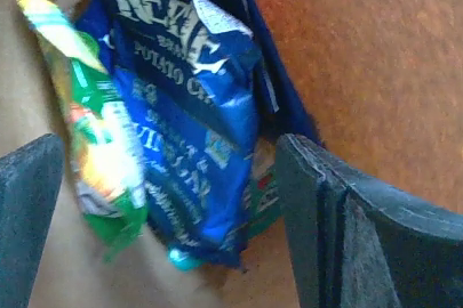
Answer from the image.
Along the gripper's pointing direction, how far is the fingertip plane from the green packet located at column 90, row 144 (cm)? No need to be exact. Leave out the unit.
7
Fingertips to the blue packet located at column 193, row 121: how far (cm)? No need to be exact. Leave out the unit.
12
In the left-right direction, how far is the green packet located at column 90, row 144 from the fingers (cm)? No need to be exact.
6 to the left
